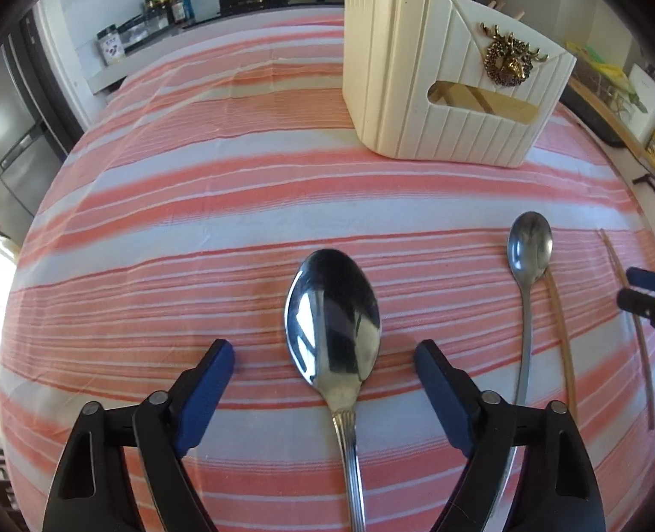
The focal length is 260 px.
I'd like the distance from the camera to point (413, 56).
About 104 mm.
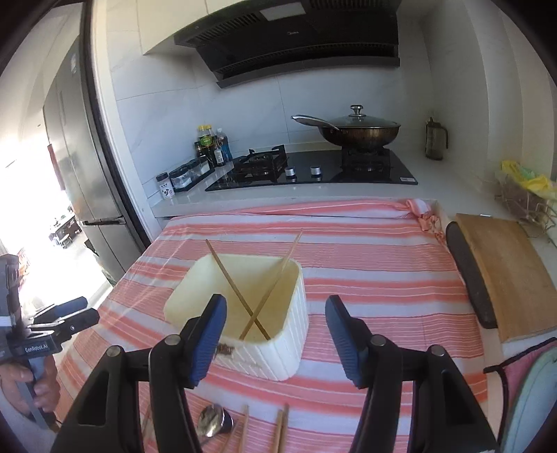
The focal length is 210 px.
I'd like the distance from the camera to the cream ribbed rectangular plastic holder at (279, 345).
About 195 mm.
